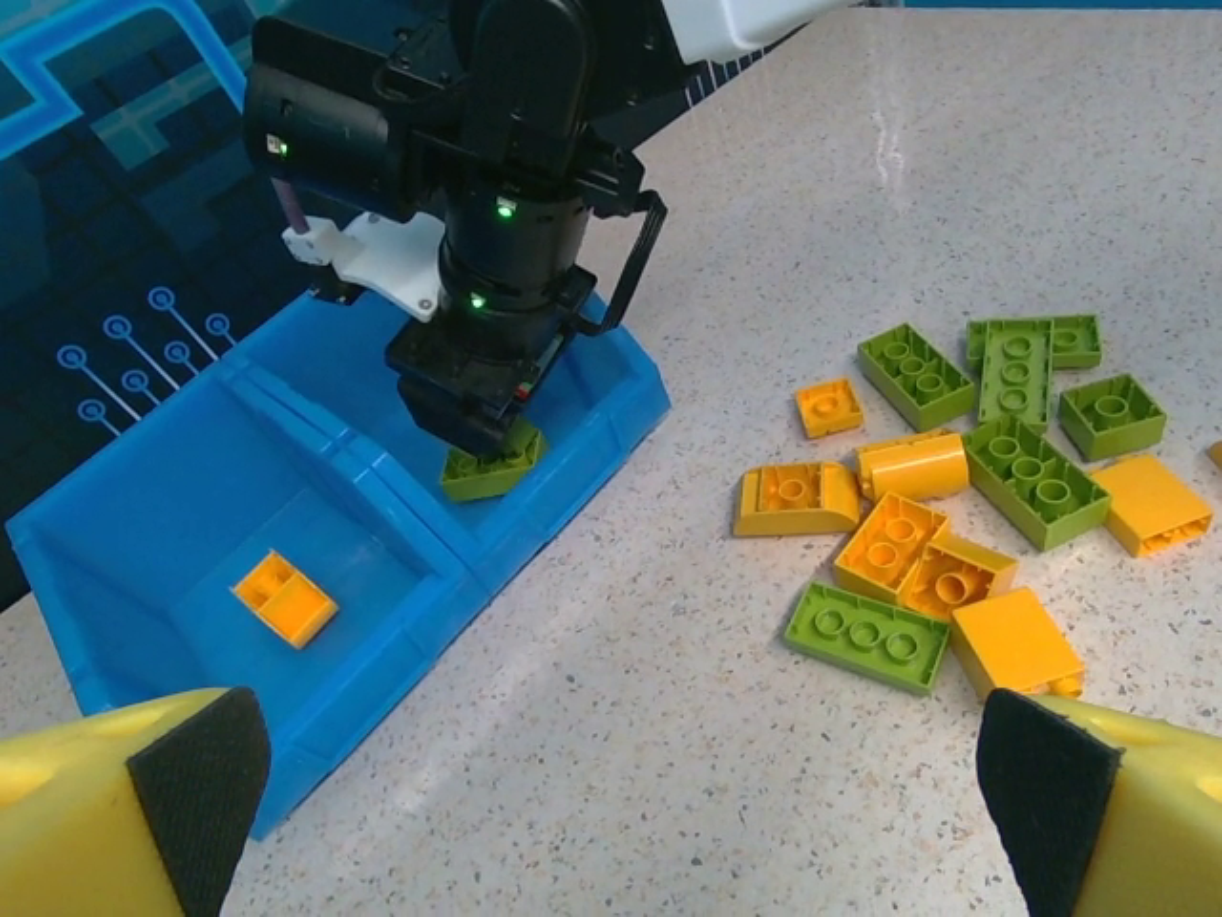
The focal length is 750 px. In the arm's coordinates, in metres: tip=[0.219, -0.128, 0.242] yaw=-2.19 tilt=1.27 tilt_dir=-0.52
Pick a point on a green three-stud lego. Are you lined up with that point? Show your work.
Green three-stud lego: at (869, 637)
Where the gripper would land if it went straight down: below the image
Gap right in the image ≈ 0.042 m
Gap up in the image ≈ 0.133 m
Image right, in the arm's axes = (cos(yaw), sin(yaw)) = (cos(-2.19), sin(-2.19)) = (-0.580, -0.814)
Image up, in the arm's axes = (-sin(yaw), cos(yaw)) = (0.814, -0.580)
Move = gap right × image right + gap up × image up = 0.042 × (-0.580, -0.814) + 0.133 × (0.814, -0.580) = (0.084, -0.111) m
New position = tip + move = (0.219, -0.128) + (0.084, -0.111) = (0.303, -0.239) m
Distance to move = √(0.084² + (-0.111)²) = 0.139 m
Lined up (within 0.02 m)? 0.139 ≥ 0.02, so no
